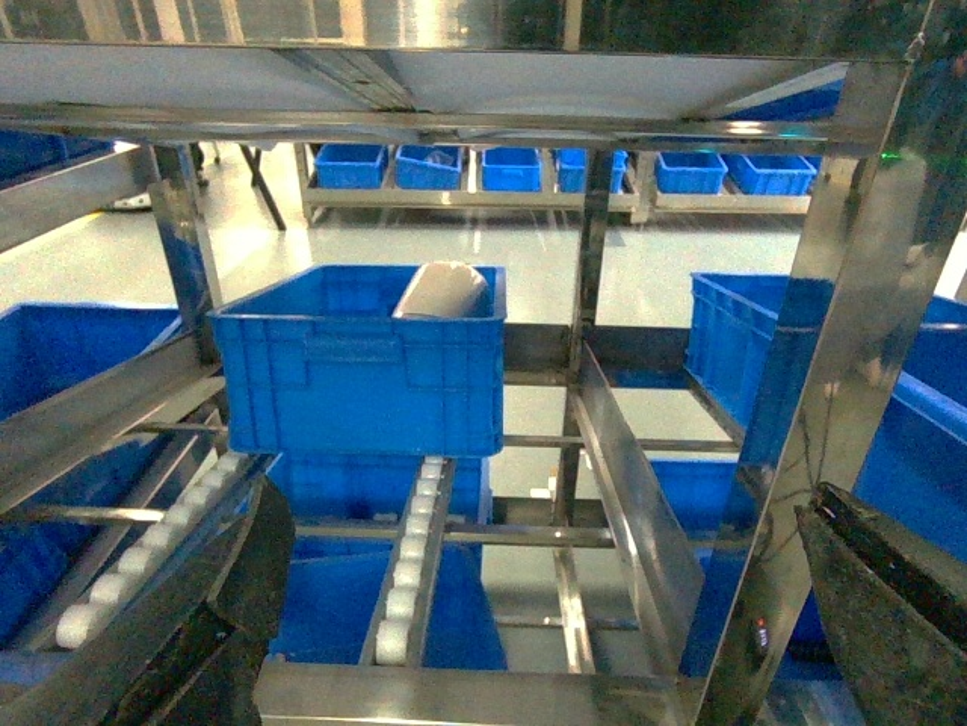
how far to strafe and how far to raise or lower to aim at the steel shelf rail at column 887, row 167
[cm] Answer in JSON. Positive means right and up.

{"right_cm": 12.6, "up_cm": 2.7}

how far forward must the claw go to be level with the steel shelf rail at column 887, row 167
[cm] Answer in JSON.

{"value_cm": 13.8}

